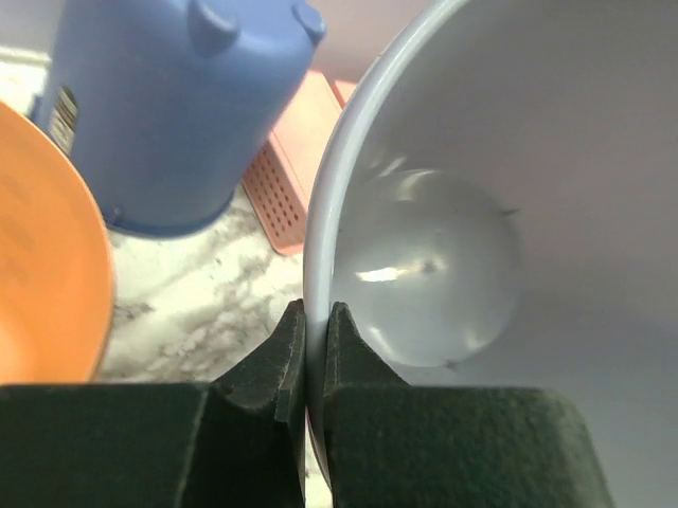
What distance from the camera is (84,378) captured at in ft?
0.597

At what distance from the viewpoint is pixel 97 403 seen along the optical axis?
3.3 cm

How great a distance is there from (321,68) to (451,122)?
65.0cm

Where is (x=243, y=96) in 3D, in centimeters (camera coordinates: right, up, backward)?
(-8.6, 14.0, -35.6)

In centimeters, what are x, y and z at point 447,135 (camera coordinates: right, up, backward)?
(5.0, 5.9, -19.7)

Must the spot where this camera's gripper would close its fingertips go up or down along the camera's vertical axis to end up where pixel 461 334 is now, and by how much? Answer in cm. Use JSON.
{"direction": "down", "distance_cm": 2.5}

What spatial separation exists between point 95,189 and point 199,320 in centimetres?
17.8

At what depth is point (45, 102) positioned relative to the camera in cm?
41.5

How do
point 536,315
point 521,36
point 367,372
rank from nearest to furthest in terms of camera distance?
point 367,372 < point 521,36 < point 536,315

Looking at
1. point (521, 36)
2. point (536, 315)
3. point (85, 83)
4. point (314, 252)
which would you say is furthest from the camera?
point (85, 83)

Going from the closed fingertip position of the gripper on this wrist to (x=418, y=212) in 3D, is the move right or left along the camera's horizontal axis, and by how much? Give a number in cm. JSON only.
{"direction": "right", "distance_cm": 4.7}

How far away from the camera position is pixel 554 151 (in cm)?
20.3

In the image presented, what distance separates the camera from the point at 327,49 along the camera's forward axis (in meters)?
0.728

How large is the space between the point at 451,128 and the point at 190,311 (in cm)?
38.6

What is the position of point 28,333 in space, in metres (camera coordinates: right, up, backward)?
(-0.271, -0.065, -0.354)

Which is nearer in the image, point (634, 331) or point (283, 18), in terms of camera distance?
point (634, 331)

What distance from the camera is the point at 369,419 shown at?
3.2 cm

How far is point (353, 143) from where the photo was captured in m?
0.126

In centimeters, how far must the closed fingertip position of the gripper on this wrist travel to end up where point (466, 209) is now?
11.8

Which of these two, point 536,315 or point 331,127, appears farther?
point 331,127

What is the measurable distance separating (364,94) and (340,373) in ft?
0.273

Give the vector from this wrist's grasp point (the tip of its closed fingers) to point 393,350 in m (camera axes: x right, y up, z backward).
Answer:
(0.035, -0.032, -0.081)

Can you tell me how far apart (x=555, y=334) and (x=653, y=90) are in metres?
0.135

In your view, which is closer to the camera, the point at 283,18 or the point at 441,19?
the point at 441,19

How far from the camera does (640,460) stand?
21.2cm

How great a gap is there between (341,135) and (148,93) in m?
0.282

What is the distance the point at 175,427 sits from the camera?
3.3 cm
